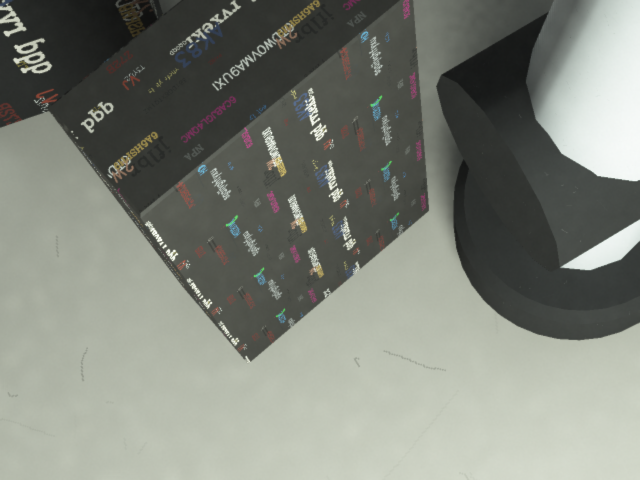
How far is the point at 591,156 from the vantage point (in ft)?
1.241

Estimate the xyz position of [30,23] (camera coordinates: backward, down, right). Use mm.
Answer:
(-508, -81, -108)

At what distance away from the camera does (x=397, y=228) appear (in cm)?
53.6

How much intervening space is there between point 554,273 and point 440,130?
3.52 inches

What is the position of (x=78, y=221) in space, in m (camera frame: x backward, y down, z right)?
(-0.562, -0.008, -0.100)

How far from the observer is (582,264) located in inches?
19.42

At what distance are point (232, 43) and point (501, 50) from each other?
0.089 m

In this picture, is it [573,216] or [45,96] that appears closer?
[573,216]

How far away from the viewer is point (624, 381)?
521 millimetres

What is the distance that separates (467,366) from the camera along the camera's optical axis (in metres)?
0.529

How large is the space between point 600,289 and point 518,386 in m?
0.054

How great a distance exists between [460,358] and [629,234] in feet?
0.306

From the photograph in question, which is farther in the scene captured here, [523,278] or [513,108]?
[523,278]

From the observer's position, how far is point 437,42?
570 millimetres

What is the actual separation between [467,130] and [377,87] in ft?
0.128

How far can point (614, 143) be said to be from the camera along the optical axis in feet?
1.173

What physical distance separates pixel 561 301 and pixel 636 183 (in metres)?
0.106

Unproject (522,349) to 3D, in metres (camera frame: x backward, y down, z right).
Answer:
(-0.528, 0.043, 0.079)

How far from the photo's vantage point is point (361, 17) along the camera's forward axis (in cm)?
36.8

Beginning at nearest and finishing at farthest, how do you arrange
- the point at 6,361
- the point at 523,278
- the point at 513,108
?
the point at 513,108 → the point at 523,278 → the point at 6,361

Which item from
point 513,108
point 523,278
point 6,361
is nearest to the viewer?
point 513,108

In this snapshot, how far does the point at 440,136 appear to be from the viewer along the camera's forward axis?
21.94 inches

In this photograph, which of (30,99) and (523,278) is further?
(30,99)
